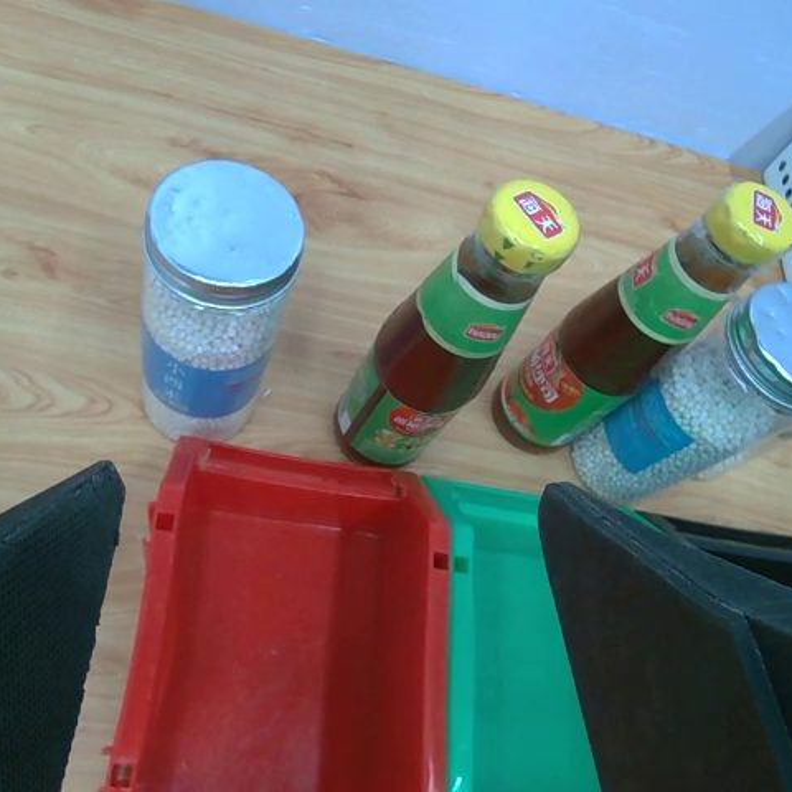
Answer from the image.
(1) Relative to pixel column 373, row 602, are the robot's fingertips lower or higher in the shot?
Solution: higher
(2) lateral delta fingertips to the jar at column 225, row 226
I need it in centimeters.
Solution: 4.2 centimeters left
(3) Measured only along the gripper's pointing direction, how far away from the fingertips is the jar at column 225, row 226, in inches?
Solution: 5.0 inches
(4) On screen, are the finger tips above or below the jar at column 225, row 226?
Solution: below
